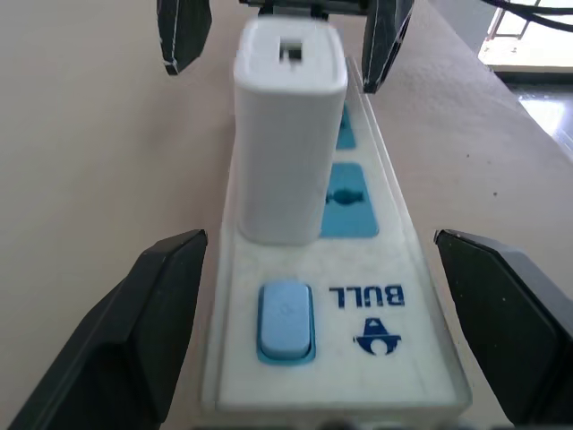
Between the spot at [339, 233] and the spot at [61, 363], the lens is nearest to the spot at [61, 363].
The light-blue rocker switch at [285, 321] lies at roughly 3.2 inches from the camera.
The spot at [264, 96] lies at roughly 2.9 inches from the camera.
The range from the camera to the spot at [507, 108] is 8.4 inches.
